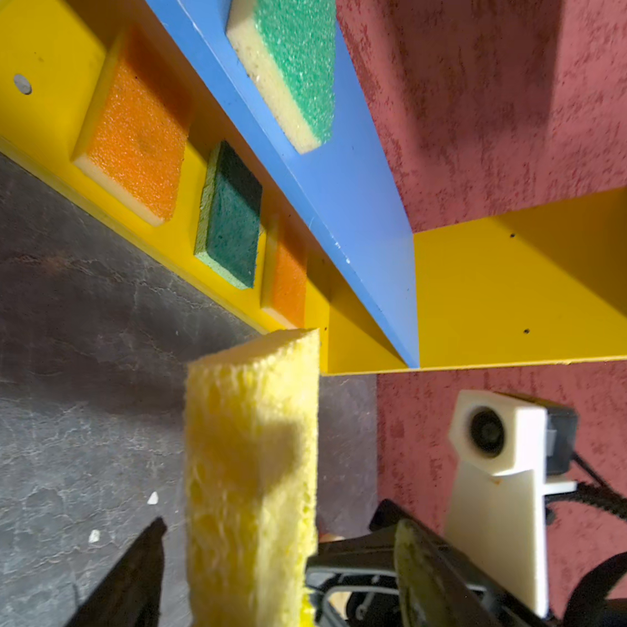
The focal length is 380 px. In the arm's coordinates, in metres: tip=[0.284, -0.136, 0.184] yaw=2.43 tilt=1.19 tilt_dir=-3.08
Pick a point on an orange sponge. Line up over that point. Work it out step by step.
Orange sponge: at (285, 250)
Where the gripper would land: (276, 547)
Gap right in the image: about 0.268 m
Gap up in the image: about 0.215 m
Image right, in the arm's axes = (cos(yaw), sin(yaw)) = (cos(2.43), sin(2.43)) = (-0.757, 0.653)
Image up, in the arm's axes = (-sin(yaw), cos(yaw)) = (-0.653, -0.757)
Move = gap right * image right + gap up * image up = 0.268 * (-0.757, 0.653) + 0.215 * (-0.653, -0.757) = (-0.343, 0.012) m
Target = tip + move = (0.284, -0.136) + (-0.343, 0.012) = (-0.059, -0.124) m
Length of the move = sqrt((-0.343)^2 + 0.012^2) = 0.343 m
Lined up already (within 0.02 m)? 0.343 >= 0.02, so no
